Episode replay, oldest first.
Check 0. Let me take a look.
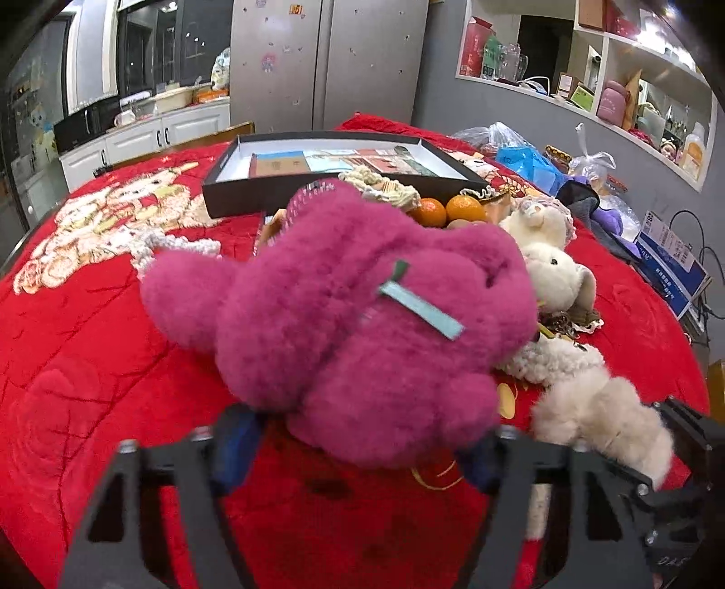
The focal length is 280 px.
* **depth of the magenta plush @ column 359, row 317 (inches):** 2.9
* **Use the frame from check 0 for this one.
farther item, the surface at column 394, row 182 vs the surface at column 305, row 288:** surface at column 394, row 182
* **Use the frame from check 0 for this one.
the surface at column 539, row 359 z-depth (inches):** 5.0
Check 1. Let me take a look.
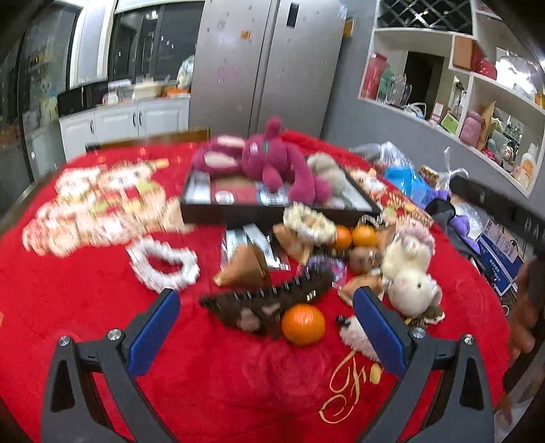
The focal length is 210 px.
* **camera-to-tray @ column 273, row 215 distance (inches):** 10.9
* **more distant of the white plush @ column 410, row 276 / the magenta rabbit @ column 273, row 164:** magenta rabbit
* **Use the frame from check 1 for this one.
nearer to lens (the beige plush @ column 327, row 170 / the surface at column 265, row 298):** surface at column 265, row 298
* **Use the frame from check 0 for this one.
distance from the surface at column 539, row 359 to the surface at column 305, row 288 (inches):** 5.2
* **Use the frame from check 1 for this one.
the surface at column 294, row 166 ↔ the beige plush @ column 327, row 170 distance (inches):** 2.6
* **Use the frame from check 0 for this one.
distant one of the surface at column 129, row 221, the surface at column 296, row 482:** surface at column 129, row 221
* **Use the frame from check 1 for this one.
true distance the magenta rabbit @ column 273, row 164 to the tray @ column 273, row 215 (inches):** 4.9
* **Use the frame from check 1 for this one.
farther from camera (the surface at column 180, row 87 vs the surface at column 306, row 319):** surface at column 180, row 87
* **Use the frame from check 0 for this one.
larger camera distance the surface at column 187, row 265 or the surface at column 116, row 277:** surface at column 116, row 277
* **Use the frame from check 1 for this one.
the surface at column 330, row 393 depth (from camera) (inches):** 5.1
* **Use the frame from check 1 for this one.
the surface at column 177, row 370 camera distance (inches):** 5.1
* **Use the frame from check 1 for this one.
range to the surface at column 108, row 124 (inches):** 47.1
